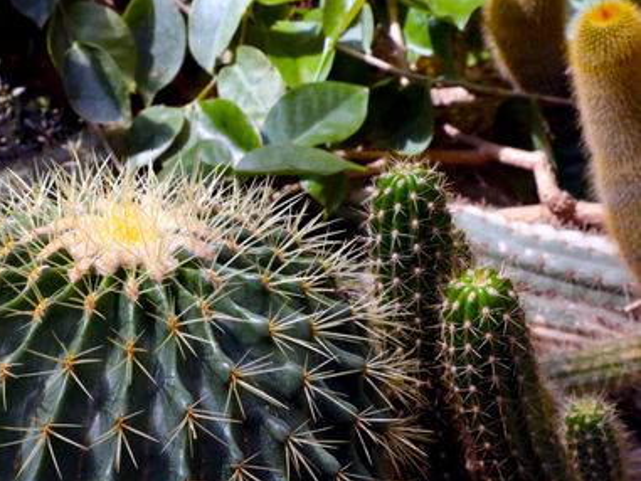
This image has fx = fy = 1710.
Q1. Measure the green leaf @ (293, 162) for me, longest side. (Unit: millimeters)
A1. approx. 108 millimeters

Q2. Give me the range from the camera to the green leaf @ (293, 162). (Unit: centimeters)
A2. approx. 150.6 centimeters

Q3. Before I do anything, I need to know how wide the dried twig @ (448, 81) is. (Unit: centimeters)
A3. approx. 0.7 centimeters

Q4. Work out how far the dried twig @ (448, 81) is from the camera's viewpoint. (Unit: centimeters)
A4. approx. 171.2 centimeters

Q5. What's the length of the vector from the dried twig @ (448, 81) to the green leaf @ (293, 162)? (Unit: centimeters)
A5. approx. 28.1 centimeters

